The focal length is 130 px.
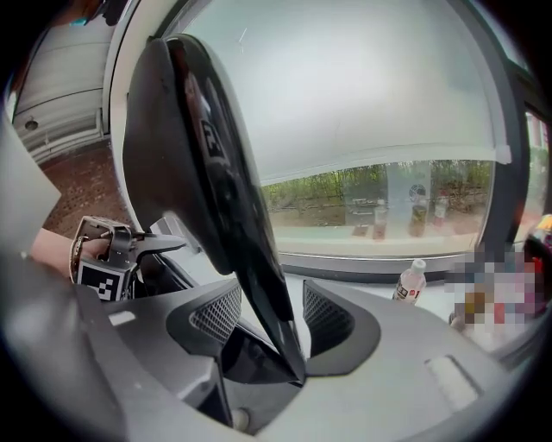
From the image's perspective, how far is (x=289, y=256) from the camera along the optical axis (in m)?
0.565

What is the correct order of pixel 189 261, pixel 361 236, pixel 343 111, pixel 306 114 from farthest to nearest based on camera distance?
pixel 189 261 > pixel 361 236 > pixel 306 114 > pixel 343 111

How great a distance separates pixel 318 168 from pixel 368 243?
0.349m

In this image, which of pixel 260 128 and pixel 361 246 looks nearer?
pixel 260 128

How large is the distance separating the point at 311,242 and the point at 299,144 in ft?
1.286

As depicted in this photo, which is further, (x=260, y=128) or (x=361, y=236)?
(x=361, y=236)

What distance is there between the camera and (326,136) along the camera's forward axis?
316mm

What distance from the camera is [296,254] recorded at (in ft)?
1.843

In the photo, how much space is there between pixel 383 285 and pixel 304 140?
53.7 cm

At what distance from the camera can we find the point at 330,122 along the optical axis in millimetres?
292

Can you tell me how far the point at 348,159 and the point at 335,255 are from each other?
1.168 ft

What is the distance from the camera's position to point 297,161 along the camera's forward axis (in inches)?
15.38

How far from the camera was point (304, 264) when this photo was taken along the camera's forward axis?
0.494 meters

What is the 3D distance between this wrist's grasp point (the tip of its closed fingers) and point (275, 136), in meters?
0.422

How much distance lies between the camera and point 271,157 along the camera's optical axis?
0.426m

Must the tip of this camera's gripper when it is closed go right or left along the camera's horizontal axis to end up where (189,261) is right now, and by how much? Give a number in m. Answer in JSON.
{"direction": "left", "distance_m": 0.613}

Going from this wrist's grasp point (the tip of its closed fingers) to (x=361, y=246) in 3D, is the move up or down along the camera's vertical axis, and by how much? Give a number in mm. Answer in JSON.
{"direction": "down", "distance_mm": 61}

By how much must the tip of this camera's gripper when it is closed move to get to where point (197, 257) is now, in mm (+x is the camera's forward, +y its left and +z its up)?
(755, 559, -244)

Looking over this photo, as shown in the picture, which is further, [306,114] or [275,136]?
[275,136]

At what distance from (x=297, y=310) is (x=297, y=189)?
1.447 feet

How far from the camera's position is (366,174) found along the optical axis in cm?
35.6

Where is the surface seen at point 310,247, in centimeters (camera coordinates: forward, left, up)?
(55.5, -16.0, -13.1)

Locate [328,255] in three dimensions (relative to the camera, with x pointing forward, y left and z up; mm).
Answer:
(492, -220, -155)

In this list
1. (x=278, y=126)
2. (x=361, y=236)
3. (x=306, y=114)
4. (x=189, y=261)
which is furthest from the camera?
(x=189, y=261)

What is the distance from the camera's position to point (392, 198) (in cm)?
34.5

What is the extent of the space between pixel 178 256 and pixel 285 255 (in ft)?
3.094

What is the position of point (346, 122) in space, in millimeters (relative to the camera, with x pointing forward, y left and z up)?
(273, -192, 252)
